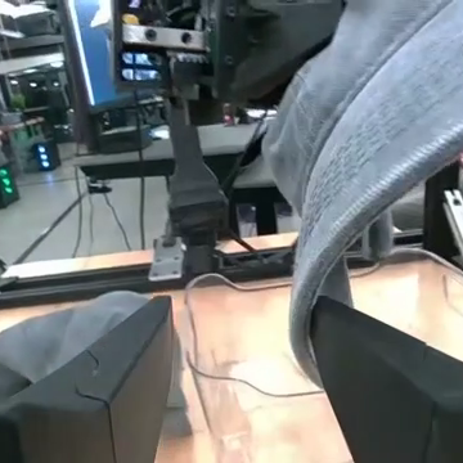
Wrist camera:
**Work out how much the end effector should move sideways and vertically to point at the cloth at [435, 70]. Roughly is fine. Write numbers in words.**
right by four centimetres, up by six centimetres

